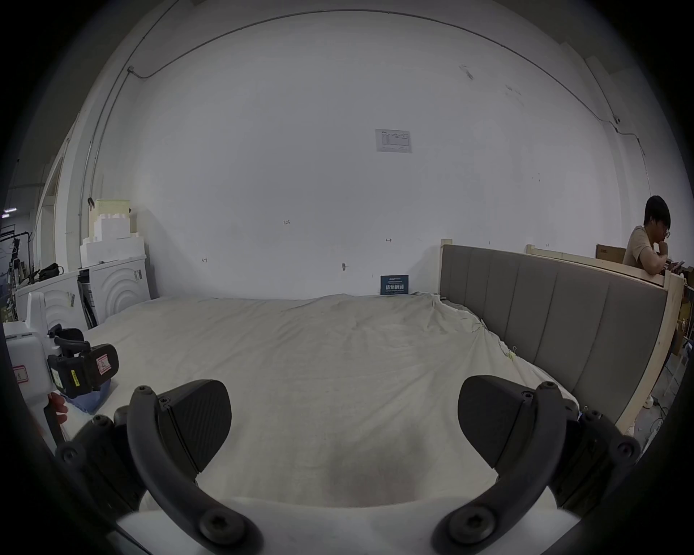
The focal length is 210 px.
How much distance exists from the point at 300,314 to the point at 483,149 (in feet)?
5.271

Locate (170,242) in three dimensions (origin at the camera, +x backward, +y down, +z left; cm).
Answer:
(-118.9, -27.2, 137.2)

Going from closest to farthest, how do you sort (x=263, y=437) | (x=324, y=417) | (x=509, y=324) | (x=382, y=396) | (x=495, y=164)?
(x=263, y=437)
(x=324, y=417)
(x=382, y=396)
(x=509, y=324)
(x=495, y=164)

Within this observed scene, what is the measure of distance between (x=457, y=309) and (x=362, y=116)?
124.5cm

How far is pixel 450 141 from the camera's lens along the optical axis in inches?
41.76

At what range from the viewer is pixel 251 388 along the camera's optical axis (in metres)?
0.432

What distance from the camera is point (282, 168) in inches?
43.75

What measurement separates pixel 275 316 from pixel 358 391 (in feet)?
1.973

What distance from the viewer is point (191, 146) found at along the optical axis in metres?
1.044

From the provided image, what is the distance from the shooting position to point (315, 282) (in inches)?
49.05

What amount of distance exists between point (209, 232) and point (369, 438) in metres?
1.456

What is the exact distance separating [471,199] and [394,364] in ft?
3.941

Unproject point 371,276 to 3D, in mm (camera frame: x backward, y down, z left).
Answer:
(-1241, -9, -149)

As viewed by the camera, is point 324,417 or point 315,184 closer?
point 324,417

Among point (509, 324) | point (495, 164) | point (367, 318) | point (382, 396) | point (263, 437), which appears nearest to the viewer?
point (263, 437)

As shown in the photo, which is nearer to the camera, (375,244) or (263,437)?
(263,437)

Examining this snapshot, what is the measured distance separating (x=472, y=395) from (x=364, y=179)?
123.4 cm

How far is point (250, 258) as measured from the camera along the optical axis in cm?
121.7

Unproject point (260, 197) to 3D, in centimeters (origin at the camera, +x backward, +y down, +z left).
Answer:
(-114.6, -50.0, 53.8)

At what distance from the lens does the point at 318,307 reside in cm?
101.0

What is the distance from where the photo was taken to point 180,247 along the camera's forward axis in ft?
3.928

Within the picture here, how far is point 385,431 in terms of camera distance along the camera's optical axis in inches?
12.60

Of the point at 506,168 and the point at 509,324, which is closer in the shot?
the point at 509,324
